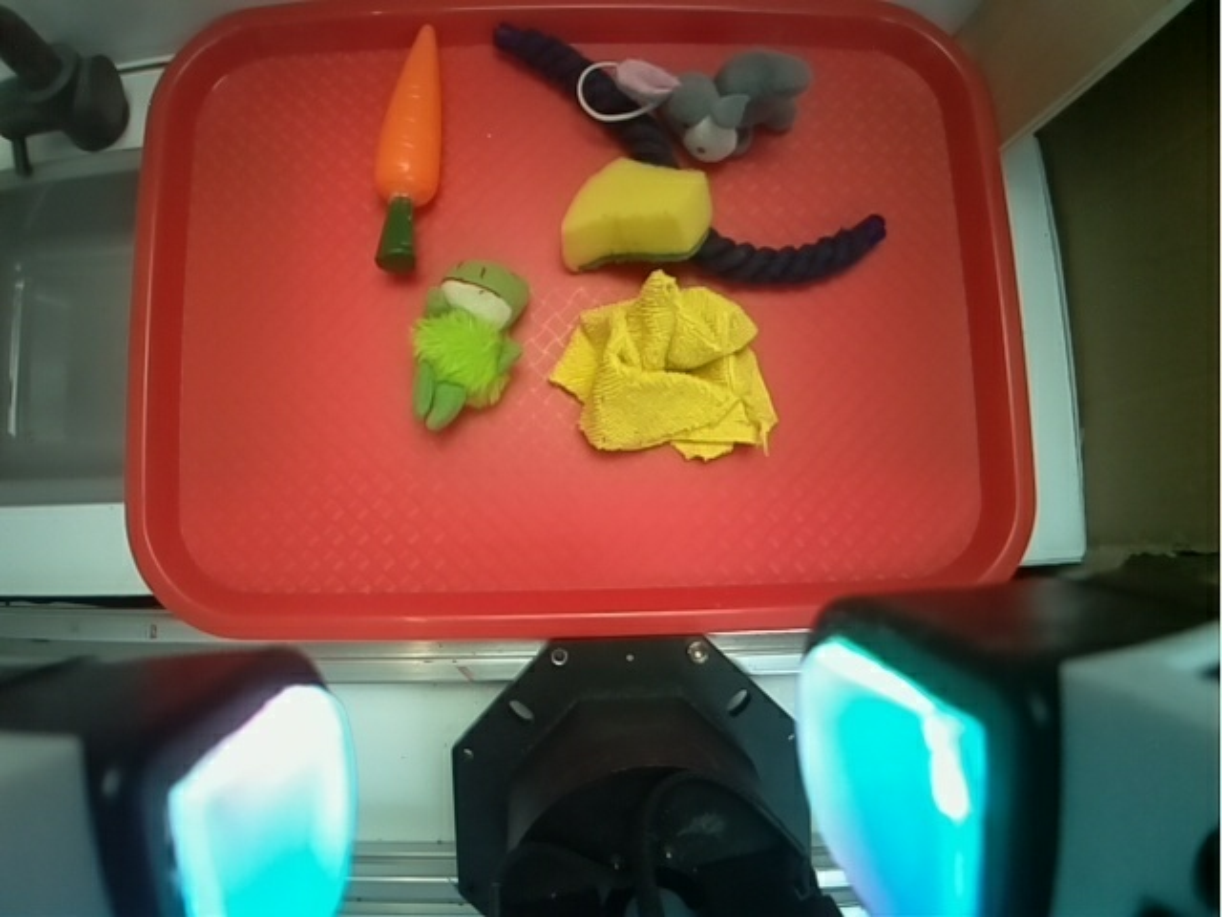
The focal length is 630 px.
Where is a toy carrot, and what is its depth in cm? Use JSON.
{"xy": [407, 132], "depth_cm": 26.8}
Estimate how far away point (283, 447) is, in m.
0.282
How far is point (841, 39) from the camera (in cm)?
29.6
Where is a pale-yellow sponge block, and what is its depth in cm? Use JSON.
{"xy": [634, 213], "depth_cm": 24.9}
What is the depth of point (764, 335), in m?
0.290
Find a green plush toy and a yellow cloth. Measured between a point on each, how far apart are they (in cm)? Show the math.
Green plush toy: pixel (463, 344), depth: about 25.4 cm
Yellow cloth: pixel (667, 369), depth: about 26.8 cm
Offset across the image: about 8.5 cm
Depth offset = 26.8 - 25.4 = 1.4 cm
Distance = sqrt(offset across the image^2 + depth offset^2) = sqrt(8.5^2 + 1.4^2) = 8.6 cm
